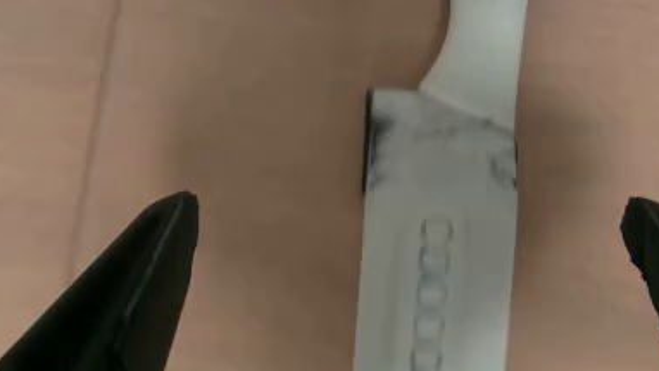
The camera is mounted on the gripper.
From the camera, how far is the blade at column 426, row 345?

about 6.5 inches

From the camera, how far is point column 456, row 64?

about 7.1 inches

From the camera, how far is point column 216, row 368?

about 7.1 inches

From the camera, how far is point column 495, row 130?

about 6.9 inches

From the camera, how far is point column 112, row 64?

about 7.8 inches

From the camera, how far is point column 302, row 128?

about 7.6 inches

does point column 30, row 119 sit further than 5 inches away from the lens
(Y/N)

Y

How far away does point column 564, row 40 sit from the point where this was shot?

about 7.6 inches

